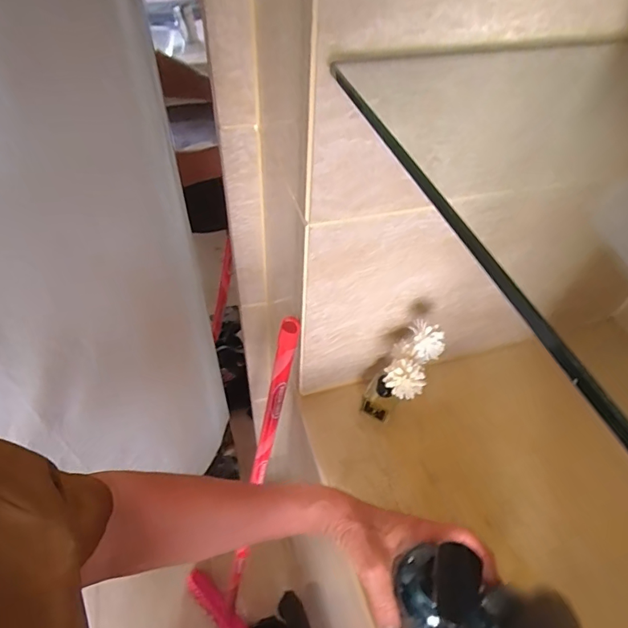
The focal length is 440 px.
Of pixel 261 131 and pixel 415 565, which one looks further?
pixel 261 131

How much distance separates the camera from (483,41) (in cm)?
28.6

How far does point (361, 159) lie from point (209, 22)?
0.688 ft

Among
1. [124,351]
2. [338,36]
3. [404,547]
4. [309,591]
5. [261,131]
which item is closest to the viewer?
[338,36]

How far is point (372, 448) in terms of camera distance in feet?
1.72

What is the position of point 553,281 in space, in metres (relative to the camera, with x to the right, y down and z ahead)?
(0.287, -0.039, 0.523)

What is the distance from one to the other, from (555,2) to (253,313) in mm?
518

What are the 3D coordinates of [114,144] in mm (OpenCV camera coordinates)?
(-127, -108, 278)

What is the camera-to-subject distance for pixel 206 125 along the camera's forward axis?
162.7 centimetres

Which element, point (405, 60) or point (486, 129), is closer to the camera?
point (405, 60)

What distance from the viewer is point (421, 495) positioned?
0.49 m

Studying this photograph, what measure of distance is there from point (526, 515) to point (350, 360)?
0.831 ft

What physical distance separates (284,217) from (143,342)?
262 mm

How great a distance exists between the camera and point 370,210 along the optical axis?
36.5cm

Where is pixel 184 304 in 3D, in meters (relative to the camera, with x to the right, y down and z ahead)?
(-0.173, -0.013, 0.582)

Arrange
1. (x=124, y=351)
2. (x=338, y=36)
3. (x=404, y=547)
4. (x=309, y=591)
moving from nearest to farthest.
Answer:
(x=338, y=36)
(x=404, y=547)
(x=124, y=351)
(x=309, y=591)

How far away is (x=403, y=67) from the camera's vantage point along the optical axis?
0.28 metres

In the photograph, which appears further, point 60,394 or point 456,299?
point 60,394

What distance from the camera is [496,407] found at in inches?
21.16

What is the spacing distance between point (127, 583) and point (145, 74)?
1110 millimetres

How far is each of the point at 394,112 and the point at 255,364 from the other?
1.830ft

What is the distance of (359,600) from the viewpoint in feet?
3.41

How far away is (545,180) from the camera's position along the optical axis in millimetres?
397
